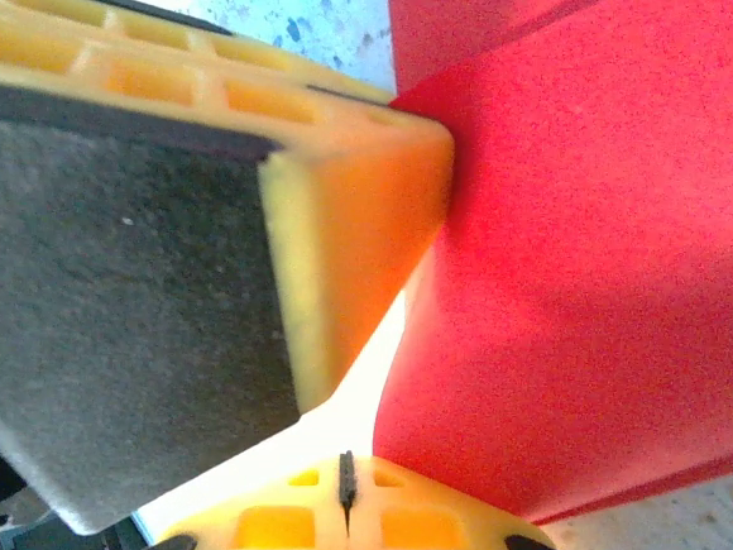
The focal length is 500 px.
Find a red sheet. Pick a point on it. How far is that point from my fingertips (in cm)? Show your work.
Where the fingertips would meet: at (349, 482), depth ~ 9.3 cm
Red sheet: at (565, 381), depth ~ 6.6 cm
Ahead = object depth - fingertip depth = 6.6 - 9.3 = -2.7 cm
Right of the fingertips ~ 2.9 cm
Down from the fingertips ~ -2.4 cm
Straight-line distance = sqrt(ahead**2 + right**2 + down**2) = sqrt((-2.7)**2 + 2.9**2 + (-2.4)**2) = 4.6 cm
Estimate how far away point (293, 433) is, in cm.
13.5
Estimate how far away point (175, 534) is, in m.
0.064
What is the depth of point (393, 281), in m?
0.064
